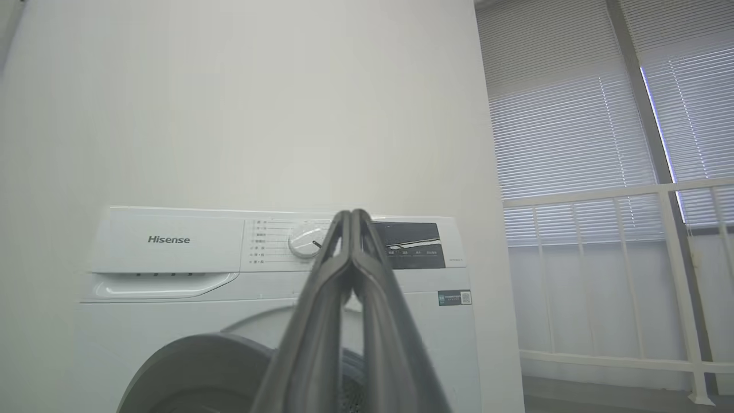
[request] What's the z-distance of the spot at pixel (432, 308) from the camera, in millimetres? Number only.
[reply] 472
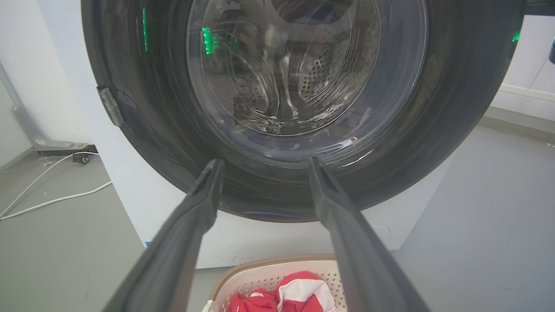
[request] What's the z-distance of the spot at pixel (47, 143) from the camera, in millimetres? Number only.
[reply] 870
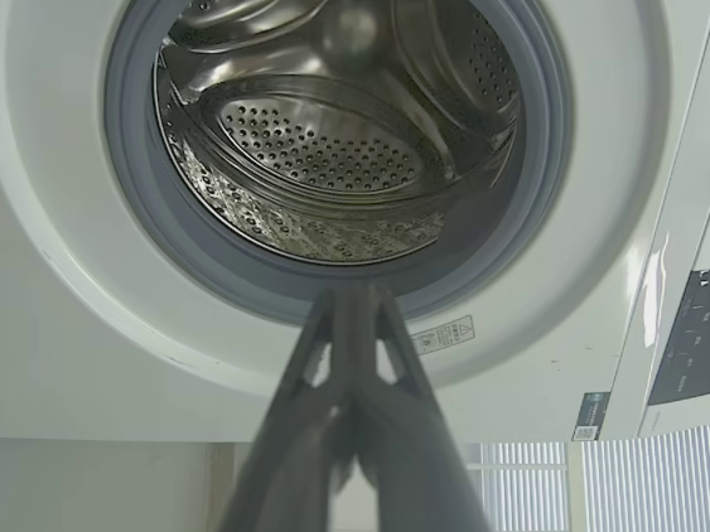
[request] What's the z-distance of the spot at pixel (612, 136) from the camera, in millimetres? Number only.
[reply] 446
